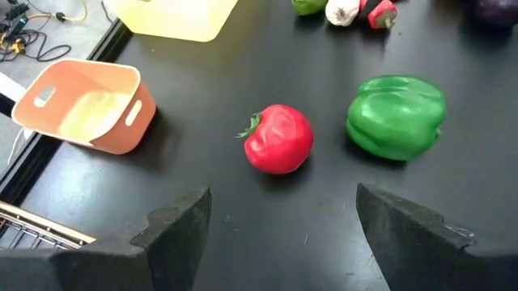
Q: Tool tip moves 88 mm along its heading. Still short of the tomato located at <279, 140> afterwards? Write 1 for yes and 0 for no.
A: 1
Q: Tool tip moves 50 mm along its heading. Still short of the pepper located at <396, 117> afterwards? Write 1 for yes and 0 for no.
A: 1
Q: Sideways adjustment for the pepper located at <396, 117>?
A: Right: 105 mm
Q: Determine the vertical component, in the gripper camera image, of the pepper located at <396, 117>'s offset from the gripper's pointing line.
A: Up: 4 mm
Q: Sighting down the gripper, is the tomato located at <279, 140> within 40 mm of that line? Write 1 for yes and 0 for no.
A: 1
